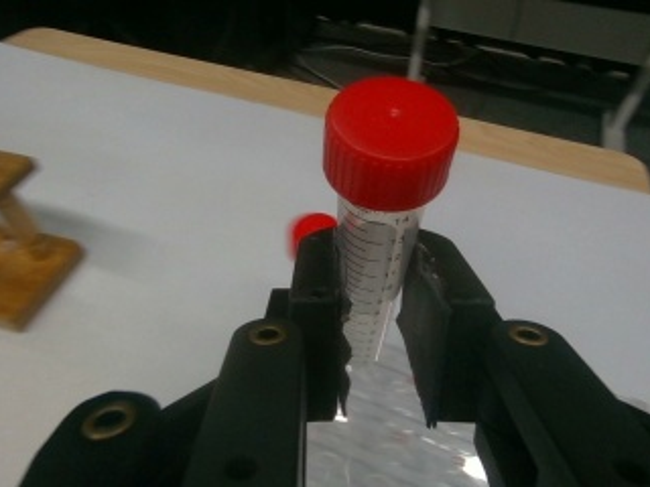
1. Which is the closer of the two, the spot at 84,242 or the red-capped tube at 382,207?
The red-capped tube at 382,207.
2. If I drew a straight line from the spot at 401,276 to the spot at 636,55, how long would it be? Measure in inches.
Roughly 69.2 inches.
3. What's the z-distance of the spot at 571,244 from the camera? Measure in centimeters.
Roughly 33.4 centimeters.
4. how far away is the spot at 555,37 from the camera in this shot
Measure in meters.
Roughly 1.477 meters.
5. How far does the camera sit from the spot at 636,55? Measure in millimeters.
Roughly 1406 millimeters.
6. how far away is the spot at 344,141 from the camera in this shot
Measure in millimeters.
Roughly 54 millimeters.
